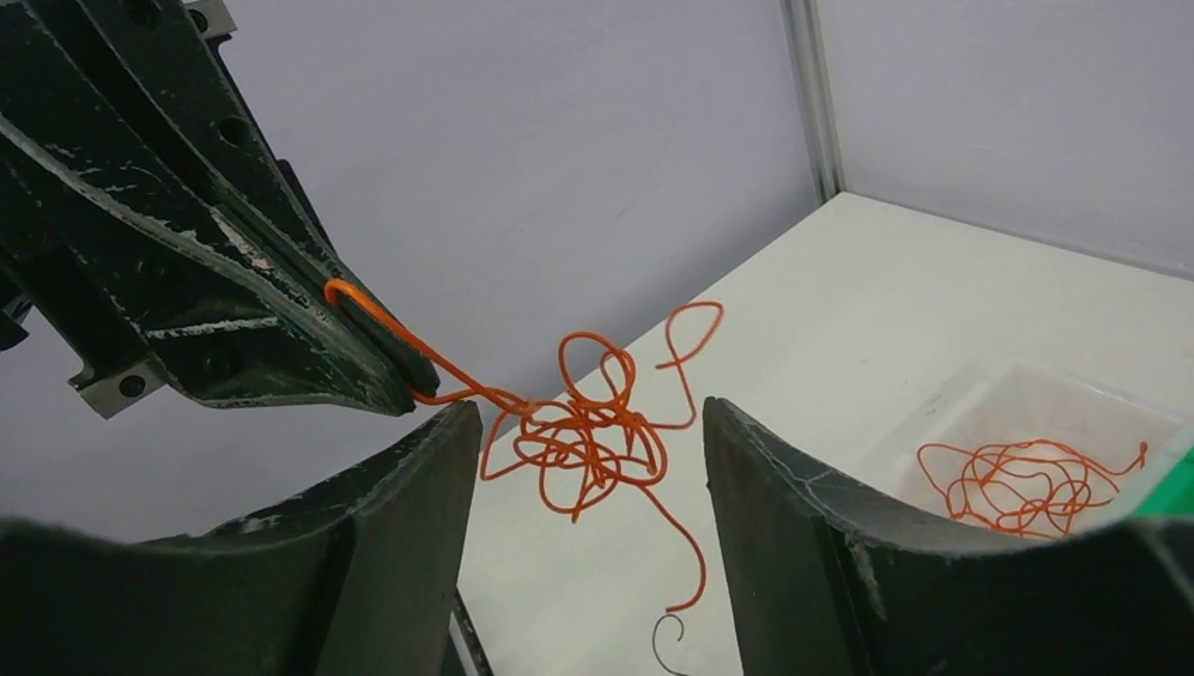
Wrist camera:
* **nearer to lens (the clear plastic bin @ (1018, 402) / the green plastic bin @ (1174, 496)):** The green plastic bin
